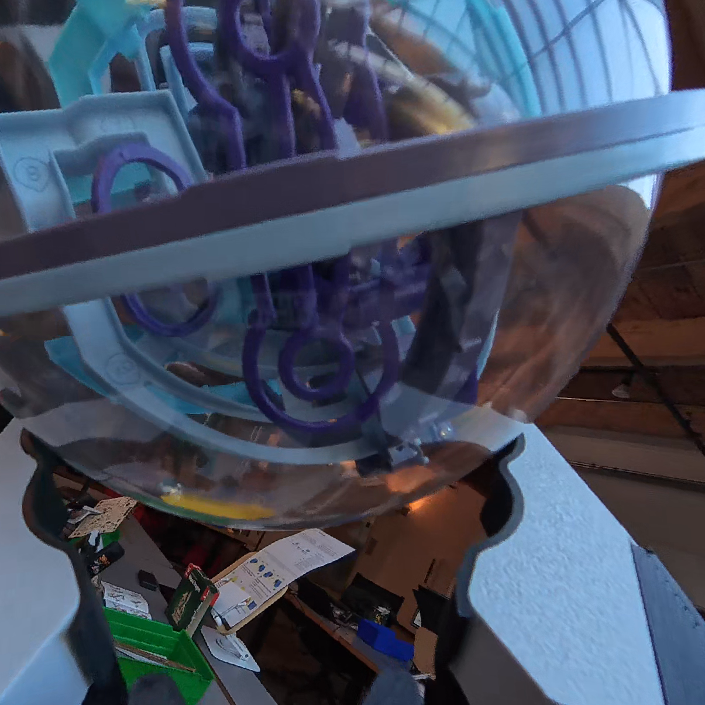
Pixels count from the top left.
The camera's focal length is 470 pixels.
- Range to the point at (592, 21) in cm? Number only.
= 8.0
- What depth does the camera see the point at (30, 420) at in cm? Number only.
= 7.9
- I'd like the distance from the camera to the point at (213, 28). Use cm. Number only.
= 6.8
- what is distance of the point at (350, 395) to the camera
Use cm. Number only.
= 8.0
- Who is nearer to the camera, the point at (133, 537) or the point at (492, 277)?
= point at (492, 277)
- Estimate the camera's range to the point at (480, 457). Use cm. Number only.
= 10.0
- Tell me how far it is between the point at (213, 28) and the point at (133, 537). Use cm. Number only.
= 244.7
